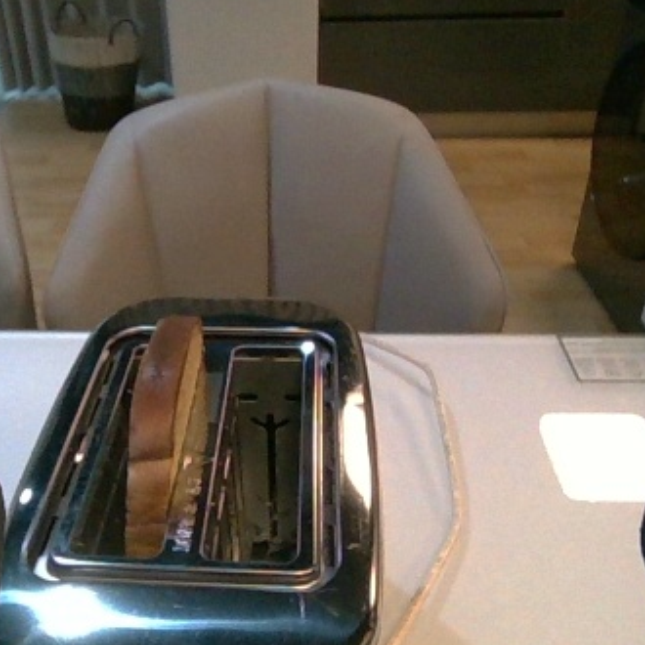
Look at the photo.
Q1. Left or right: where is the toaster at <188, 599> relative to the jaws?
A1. left

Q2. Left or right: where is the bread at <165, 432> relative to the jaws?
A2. left

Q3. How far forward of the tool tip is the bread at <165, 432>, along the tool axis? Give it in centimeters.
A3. approximately 18cm

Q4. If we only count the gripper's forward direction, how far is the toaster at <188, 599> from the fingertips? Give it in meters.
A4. approximately 0.12m

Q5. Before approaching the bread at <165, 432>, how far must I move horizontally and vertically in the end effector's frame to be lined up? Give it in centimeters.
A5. left by 5cm and down by 13cm

